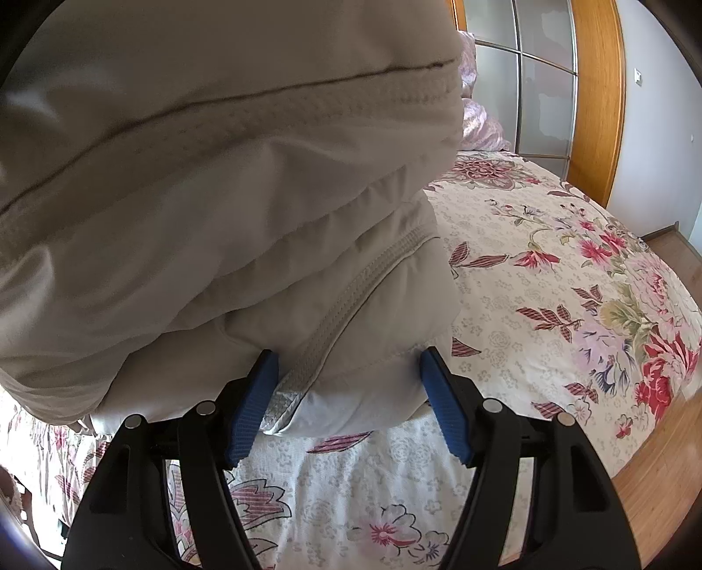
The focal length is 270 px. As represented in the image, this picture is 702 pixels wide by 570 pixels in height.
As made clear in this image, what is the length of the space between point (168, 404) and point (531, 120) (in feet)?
4.70

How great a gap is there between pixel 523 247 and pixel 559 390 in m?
0.14

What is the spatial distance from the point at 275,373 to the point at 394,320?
5.3 cm

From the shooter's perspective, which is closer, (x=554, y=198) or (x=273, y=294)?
(x=273, y=294)

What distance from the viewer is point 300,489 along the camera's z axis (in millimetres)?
102

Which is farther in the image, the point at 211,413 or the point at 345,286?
the point at 345,286

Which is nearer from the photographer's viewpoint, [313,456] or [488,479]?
[488,479]

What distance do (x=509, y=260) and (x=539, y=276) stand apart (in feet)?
0.10

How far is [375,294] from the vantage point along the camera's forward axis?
4.15 inches

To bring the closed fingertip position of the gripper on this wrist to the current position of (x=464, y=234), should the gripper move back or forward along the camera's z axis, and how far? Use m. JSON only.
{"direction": "forward", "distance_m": 0.103}

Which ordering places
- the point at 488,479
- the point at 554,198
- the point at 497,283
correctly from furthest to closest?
the point at 554,198 > the point at 497,283 > the point at 488,479

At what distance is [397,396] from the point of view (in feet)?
0.37

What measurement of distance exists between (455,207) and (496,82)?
981mm

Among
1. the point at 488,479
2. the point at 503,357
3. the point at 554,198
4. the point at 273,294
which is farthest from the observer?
the point at 554,198

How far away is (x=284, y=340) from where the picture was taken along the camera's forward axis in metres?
0.10

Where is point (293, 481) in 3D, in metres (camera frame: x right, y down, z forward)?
(-0.028, 0.096, 0.105)

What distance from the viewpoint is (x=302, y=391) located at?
4.08 inches

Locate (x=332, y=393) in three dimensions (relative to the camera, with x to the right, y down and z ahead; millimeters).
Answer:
(-7, 45, 105)

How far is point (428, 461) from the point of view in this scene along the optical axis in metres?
0.11

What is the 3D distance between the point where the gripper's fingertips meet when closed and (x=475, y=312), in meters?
0.09

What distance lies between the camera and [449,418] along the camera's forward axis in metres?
0.08

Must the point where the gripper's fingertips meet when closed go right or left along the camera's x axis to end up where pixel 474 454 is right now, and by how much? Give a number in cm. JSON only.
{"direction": "right", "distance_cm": 3.2}

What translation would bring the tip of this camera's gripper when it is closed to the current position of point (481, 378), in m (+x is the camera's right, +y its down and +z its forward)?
(0.073, 0.016, 0.003)

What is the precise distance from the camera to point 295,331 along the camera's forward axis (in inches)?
4.12

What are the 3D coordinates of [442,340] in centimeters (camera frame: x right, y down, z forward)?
(4.2, 2.5, 11.6)

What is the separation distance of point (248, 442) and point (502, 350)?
0.14 meters

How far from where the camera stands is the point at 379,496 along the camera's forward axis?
0.10 meters
